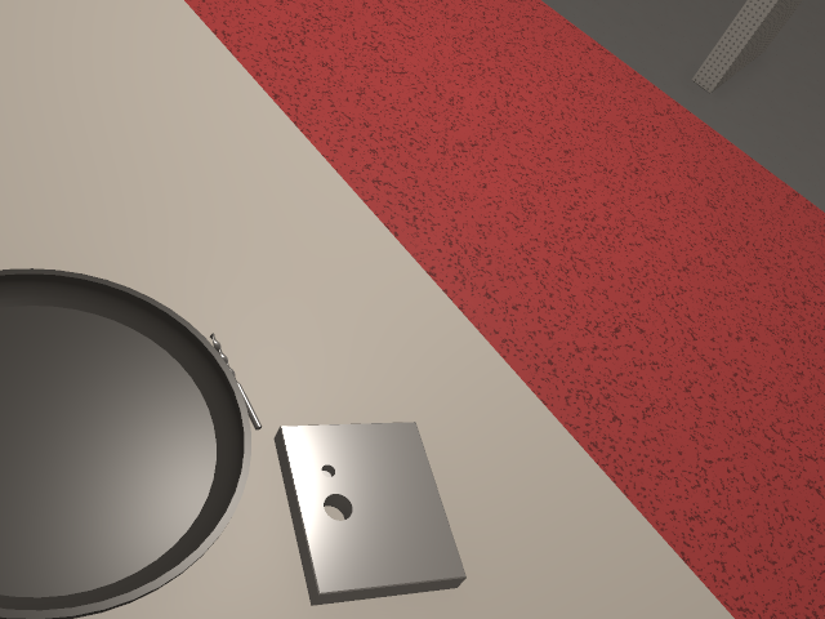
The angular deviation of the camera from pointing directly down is 47°.
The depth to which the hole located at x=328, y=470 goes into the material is 0.5 cm.
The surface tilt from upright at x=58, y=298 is 61°.
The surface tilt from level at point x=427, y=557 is 0°.
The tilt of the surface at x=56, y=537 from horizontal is 0°.
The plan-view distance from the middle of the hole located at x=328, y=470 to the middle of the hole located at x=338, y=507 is 1.8 cm.
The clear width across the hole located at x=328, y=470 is 0.6 cm.
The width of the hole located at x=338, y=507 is 1.3 cm.
